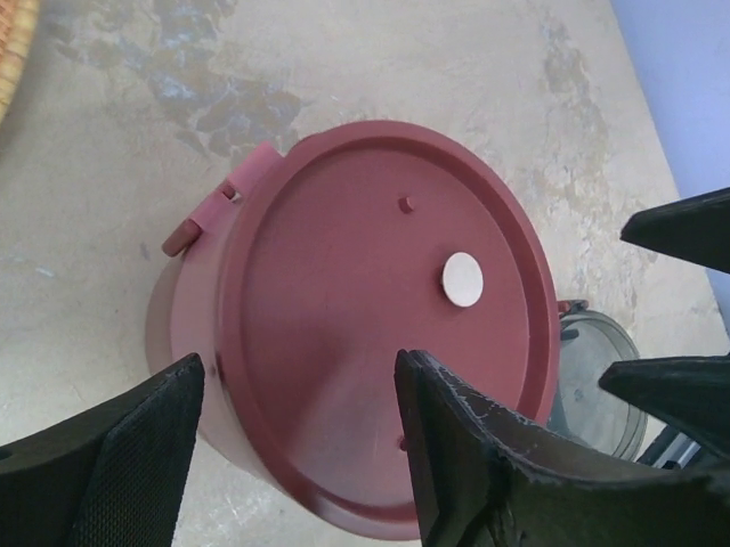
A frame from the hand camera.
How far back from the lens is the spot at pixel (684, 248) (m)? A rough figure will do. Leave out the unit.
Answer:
0.22
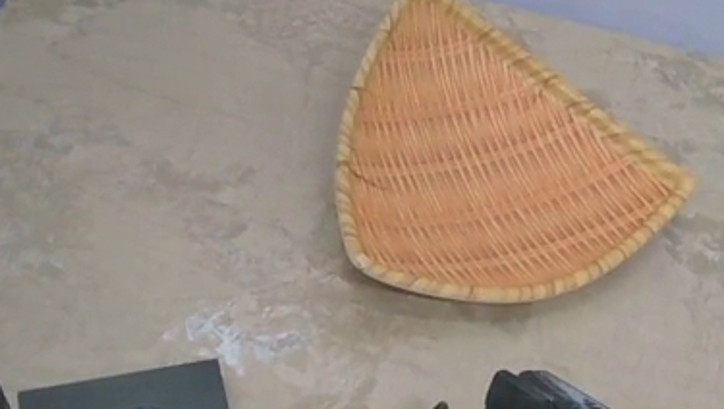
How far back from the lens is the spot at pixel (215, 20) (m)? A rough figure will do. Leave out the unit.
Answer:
0.61
